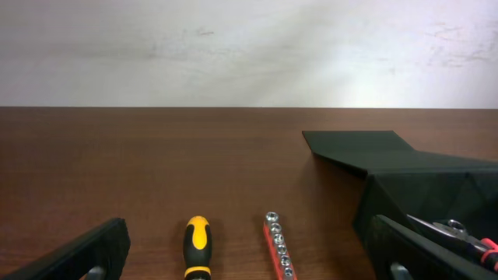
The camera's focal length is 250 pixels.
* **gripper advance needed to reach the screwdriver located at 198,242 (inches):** 4.3
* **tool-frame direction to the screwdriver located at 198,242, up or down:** down
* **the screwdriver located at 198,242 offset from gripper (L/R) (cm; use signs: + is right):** -5.1
